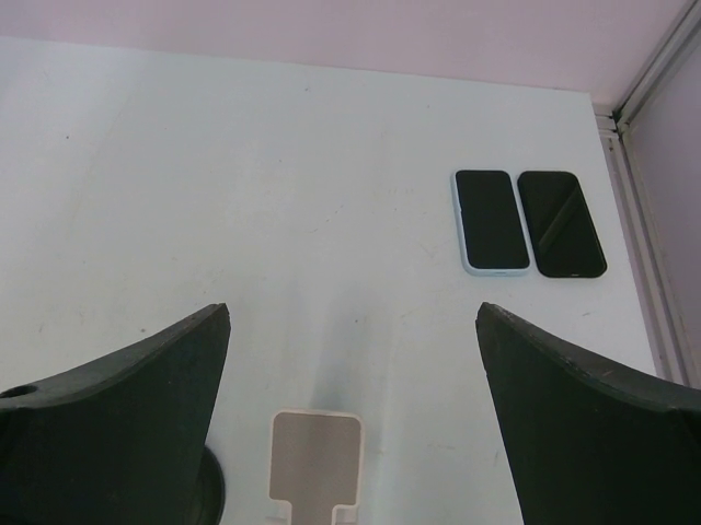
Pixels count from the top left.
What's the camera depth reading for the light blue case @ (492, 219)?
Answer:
About 50.2 centimetres
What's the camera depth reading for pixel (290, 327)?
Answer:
About 43.9 centimetres
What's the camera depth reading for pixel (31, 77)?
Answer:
About 62.5 centimetres
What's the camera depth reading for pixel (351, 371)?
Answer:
About 41.8 centimetres
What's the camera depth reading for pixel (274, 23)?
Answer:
About 60.4 centimetres
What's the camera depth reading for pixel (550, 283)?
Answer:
About 47.2 centimetres
